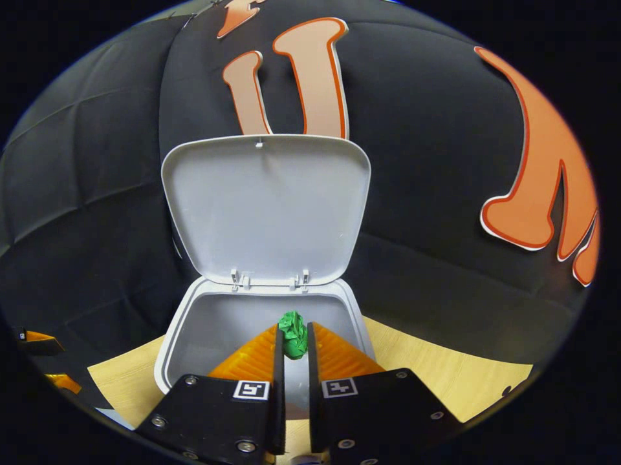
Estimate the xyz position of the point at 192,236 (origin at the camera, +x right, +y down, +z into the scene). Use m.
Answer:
(-0.137, 0.004, 0.217)

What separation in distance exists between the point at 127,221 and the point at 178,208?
0.478 m

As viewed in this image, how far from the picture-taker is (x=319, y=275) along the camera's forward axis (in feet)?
0.904

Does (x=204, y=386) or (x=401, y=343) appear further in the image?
(x=401, y=343)

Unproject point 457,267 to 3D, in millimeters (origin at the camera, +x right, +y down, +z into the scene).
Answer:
(256, 63, 290)

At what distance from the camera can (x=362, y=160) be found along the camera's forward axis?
183 mm

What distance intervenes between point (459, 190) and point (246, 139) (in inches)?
10.95

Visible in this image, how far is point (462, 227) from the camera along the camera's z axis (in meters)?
0.256

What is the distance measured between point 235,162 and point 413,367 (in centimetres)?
65.8

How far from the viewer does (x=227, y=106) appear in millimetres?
385

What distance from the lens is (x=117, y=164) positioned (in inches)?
14.55

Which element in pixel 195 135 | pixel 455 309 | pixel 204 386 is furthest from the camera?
pixel 195 135

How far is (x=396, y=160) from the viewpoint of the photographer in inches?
10.81

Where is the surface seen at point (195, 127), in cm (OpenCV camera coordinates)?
(-30.3, -33.5, 44.3)

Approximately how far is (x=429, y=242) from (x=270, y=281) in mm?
262

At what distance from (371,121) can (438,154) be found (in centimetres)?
11.1

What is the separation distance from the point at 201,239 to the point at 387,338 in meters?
0.560

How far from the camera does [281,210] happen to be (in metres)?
0.218

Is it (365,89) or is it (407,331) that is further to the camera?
(407,331)

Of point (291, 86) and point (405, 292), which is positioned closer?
point (291, 86)

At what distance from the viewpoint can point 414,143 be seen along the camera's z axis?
0.793 ft

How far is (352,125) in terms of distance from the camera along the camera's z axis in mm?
281

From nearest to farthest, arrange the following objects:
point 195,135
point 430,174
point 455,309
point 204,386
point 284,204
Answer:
point 204,386
point 284,204
point 430,174
point 455,309
point 195,135
